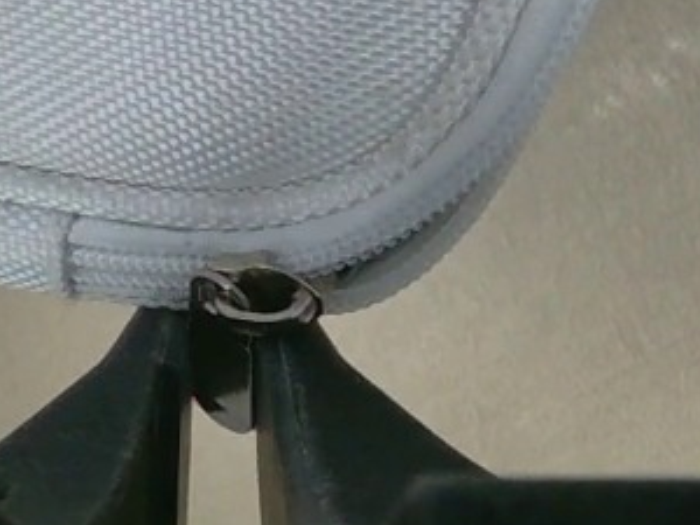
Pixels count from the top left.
(1) depth of the spot at 166,190
I need it in centimetres.
Solution: Roughly 11.9 cm.
(2) Depth to the spot at 376,465, please. I need it in centimetres.
Solution: Roughly 8.3 cm.
(3) Is the camera closer to the spot at 120,495 than to the spot at 505,323?
Solution: Yes.
